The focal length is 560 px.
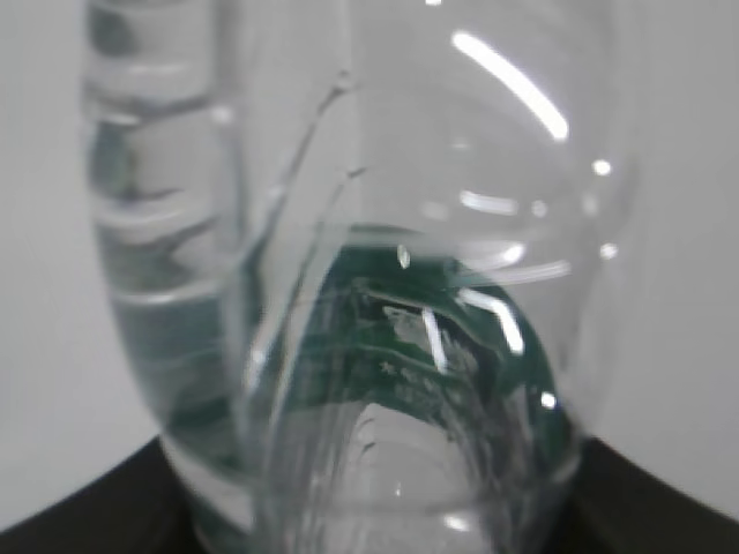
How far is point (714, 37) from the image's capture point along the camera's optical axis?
346 mm

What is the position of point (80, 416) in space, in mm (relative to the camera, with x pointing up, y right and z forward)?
(-87, -160, 312)

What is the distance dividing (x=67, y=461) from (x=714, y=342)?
14.51 inches

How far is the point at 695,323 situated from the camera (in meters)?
0.335

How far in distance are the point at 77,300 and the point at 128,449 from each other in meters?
0.117

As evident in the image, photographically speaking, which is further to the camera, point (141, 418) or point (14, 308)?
point (141, 418)

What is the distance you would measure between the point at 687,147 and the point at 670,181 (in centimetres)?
2.3

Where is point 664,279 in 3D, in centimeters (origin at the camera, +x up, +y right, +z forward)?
(-1.4, 17.1, 33.4)

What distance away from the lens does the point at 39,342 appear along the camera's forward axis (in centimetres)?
27.6

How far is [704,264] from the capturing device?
0.338 meters

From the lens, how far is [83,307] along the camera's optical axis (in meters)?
0.309

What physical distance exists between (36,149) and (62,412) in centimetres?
13.5

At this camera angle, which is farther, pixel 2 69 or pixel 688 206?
pixel 688 206

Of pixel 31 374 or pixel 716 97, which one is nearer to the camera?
pixel 31 374

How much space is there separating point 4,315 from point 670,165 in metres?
0.361

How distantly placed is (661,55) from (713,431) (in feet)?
0.733

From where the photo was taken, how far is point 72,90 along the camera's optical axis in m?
0.290

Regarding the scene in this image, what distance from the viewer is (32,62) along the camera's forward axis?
0.858ft

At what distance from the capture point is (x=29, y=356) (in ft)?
0.884

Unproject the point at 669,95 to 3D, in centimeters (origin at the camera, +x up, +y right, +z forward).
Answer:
(9.7, 17.8, 34.3)

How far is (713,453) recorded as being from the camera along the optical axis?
13.03 inches
